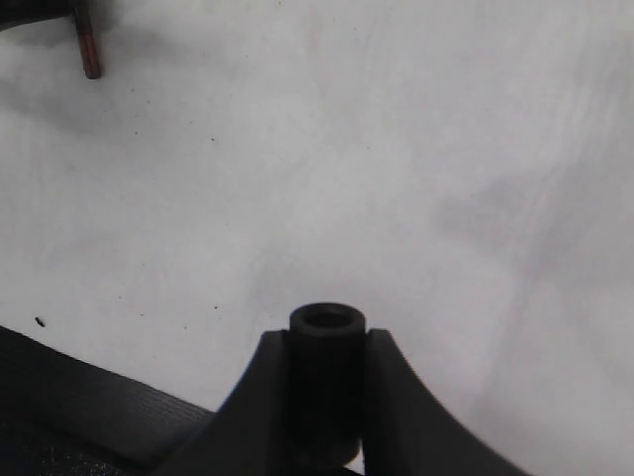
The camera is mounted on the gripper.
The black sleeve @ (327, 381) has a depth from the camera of 10.5 centimetres.
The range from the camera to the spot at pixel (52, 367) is 32.7 centimetres.
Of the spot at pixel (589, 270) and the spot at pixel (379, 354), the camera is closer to the spot at pixel (379, 354).
